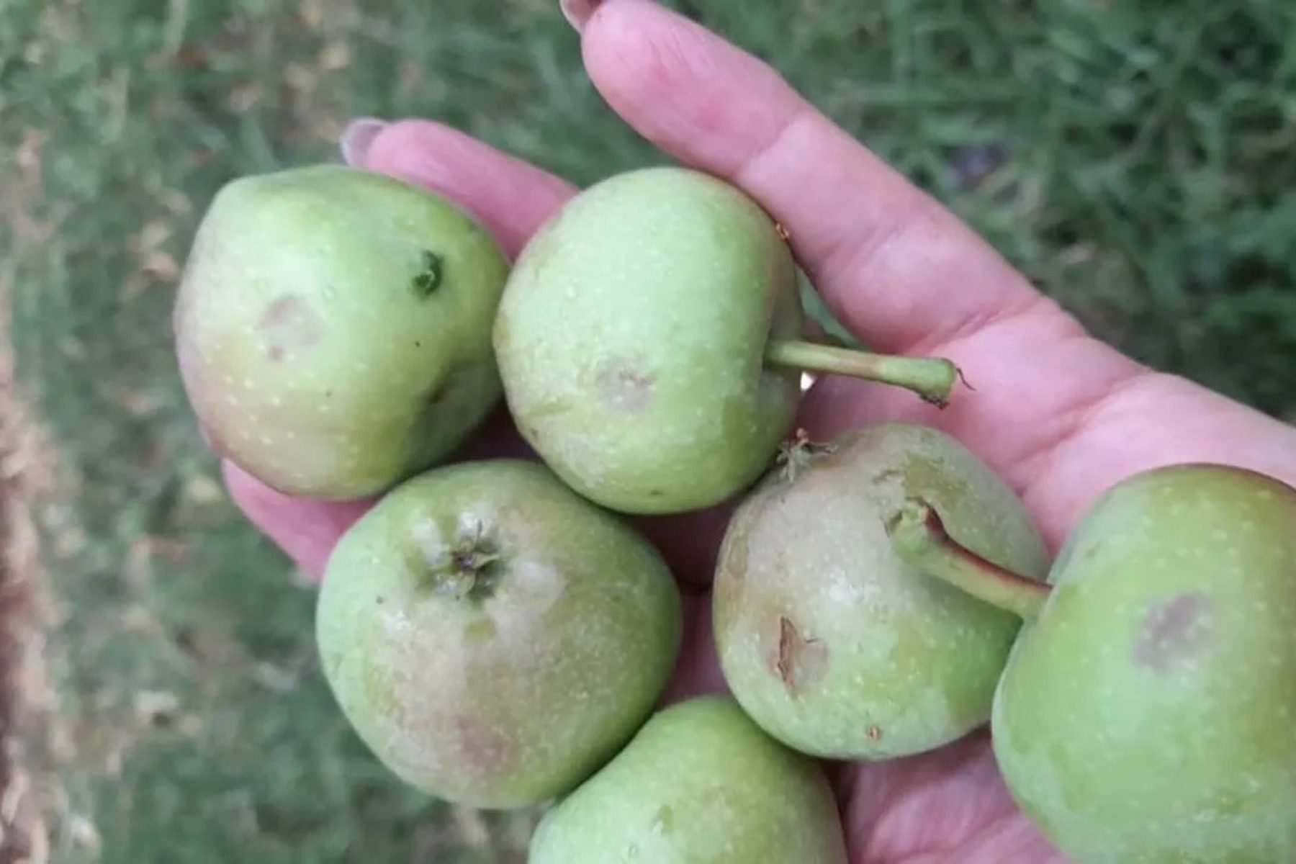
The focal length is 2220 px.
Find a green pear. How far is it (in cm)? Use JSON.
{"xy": [665, 342], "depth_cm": 29.3}
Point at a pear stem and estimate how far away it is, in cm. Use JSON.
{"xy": [868, 366], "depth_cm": 29.8}
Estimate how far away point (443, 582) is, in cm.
30.0
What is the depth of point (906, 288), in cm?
33.5
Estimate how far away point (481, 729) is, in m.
0.299
